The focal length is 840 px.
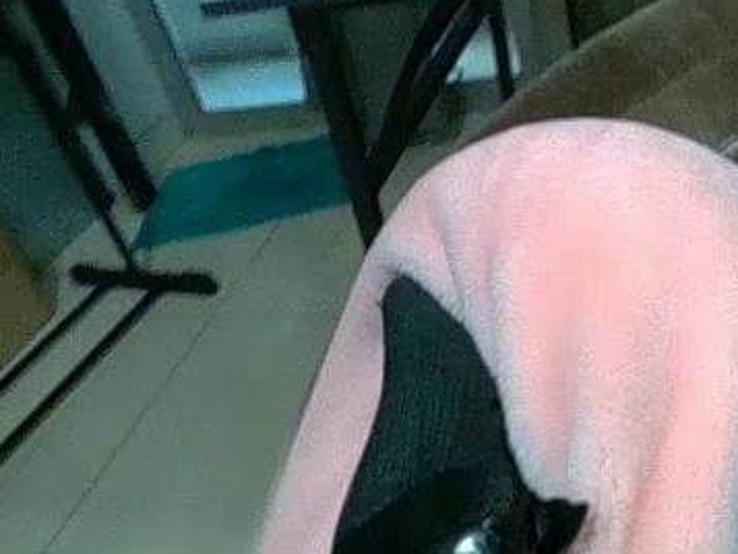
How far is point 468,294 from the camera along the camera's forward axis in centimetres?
7.5

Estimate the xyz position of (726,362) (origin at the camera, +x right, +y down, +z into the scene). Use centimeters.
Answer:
(2.7, 0.6, 6.0)

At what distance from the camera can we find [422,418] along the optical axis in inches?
2.55

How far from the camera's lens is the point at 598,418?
6.2 centimetres

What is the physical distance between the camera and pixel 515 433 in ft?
0.208

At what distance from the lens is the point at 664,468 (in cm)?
5.9

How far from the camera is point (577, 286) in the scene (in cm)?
6.9

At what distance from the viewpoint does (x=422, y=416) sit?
65mm

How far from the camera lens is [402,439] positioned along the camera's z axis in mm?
64

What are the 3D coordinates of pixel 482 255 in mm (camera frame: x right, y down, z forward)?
(10, -2, 76)

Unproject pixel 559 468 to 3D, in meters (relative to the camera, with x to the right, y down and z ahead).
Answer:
(0.014, 0.014, 0.061)

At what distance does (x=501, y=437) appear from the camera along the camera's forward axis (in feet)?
0.203
